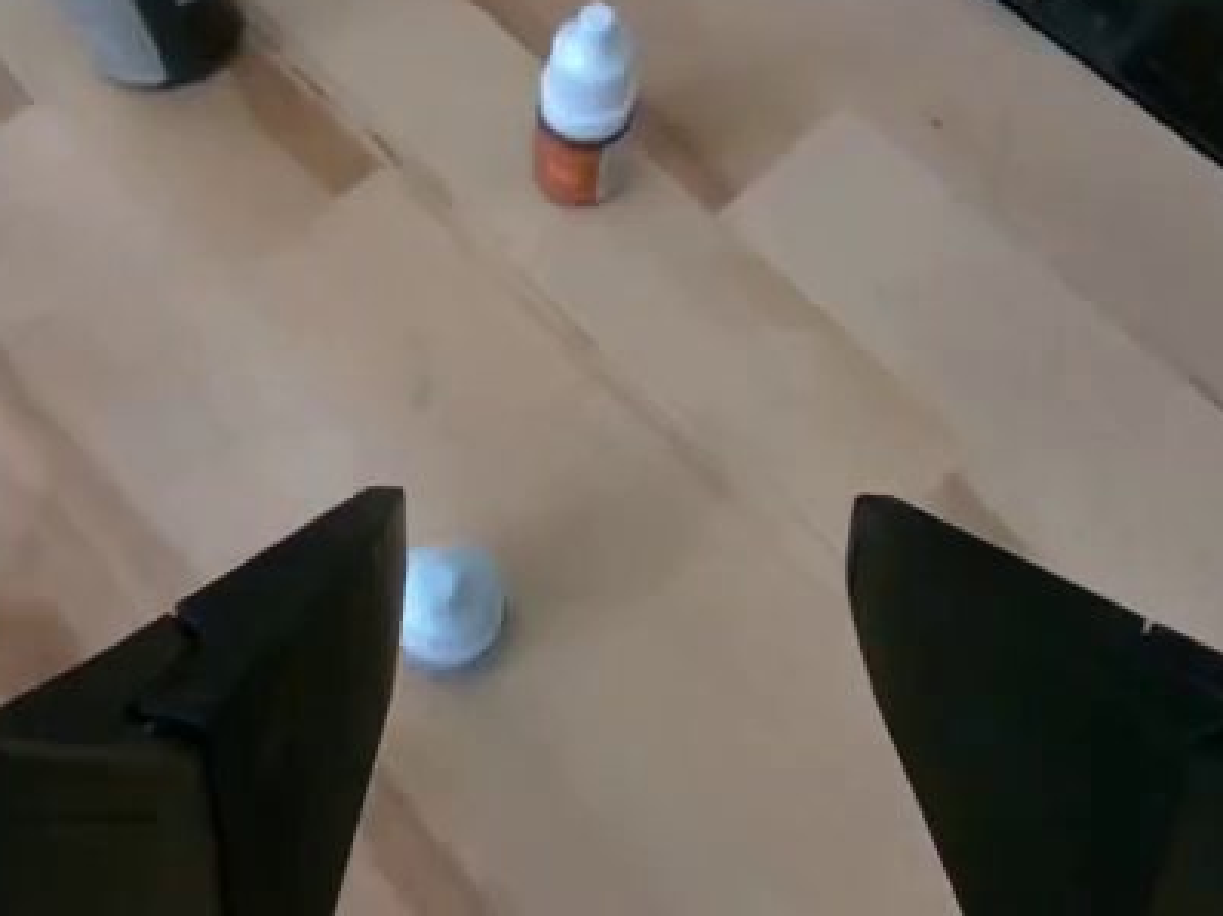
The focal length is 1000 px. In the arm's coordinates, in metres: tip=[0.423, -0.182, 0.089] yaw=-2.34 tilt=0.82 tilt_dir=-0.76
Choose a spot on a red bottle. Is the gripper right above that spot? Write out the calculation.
Red bottle: pixel (582, 109)
Going straight down, the gripper lands at: (621, 666)
Offset right in the picture: about -0.006 m
Offset up in the picture: about 0.091 m
Picture right, in the arm's axes = (cos(yaw), sin(yaw)) = (cos(-2.34), sin(-2.34)) = (-0.696, -0.718)
Picture up, in the arm's axes = (-sin(yaw), cos(yaw)) = (0.718, -0.696)
Move = offset right * picture right + offset up * picture up = -0.006 * (-0.696, -0.718) + 0.091 * (0.718, -0.696) = (0.070, -0.059) m
New position = tip + move = (0.423, -0.182) + (0.070, -0.059) = (0.493, -0.241) m
Distance to move = sqrt(0.070^2 + (-0.059)^2) = 0.092 m
Lined up (within 0.02 m)? 0.092 >= 0.02, so no
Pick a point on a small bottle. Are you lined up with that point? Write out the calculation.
Small bottle: pixel (453, 607)
Going straight down, the gripper lands at: (621, 666)
Offset right in the picture: about -0.024 m
Offset up in the picture: about -0.001 m
Picture right, in the arm's axes = (cos(yaw), sin(yaw)) = (cos(-2.34), sin(-2.34)) = (-0.696, -0.718)
Picture up, in the arm's axes = (-sin(yaw), cos(yaw)) = (0.718, -0.696)
Move = offset right * picture right + offset up * picture up = -0.024 * (-0.696, -0.718) + (-0.001) * (0.718, -0.696) = (0.016, 0.018) m
New position = tip + move = (0.423, -0.182) + (0.016, 0.018) = (0.439, -0.164) m
Distance to move = sqrt(0.016^2 + 0.018^2) = 0.024 m
Lined up (within 0.02 m)? 0.024 >= 0.02, so no
